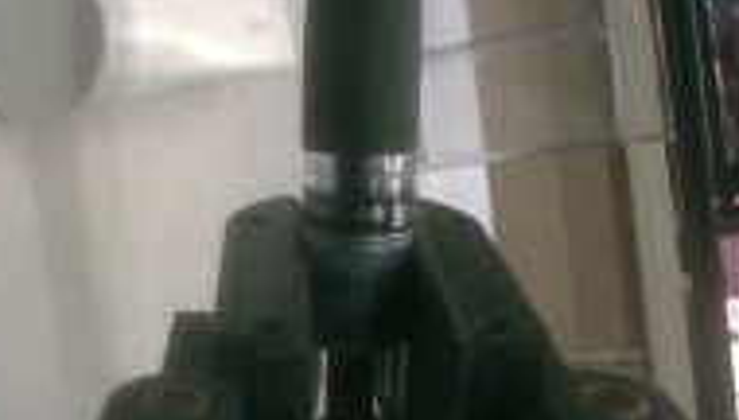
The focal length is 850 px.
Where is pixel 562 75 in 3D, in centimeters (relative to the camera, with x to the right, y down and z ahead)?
(6.5, -4.6, 30.0)

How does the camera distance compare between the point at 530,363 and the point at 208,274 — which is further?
the point at 208,274

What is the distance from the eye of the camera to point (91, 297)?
0.156 metres

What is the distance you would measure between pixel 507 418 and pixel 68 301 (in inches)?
3.91

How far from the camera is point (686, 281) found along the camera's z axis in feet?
4.080

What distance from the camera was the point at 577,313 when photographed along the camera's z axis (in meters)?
1.472

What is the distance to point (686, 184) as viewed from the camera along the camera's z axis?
110.7 cm

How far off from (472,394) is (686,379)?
127.9 cm

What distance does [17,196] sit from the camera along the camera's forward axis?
0.457 feet

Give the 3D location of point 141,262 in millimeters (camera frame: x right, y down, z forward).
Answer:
(-48, 11, 172)

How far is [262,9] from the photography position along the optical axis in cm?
19.4

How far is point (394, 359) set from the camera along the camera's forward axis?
0.303 ft

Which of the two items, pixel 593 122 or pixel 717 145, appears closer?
pixel 593 122

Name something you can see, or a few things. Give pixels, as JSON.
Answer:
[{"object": "metal ring", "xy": [359, 173]}]

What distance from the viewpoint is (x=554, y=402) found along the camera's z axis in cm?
7.2

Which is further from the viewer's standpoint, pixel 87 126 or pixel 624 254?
pixel 624 254

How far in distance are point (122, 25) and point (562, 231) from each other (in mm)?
1422

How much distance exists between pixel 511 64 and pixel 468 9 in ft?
0.083
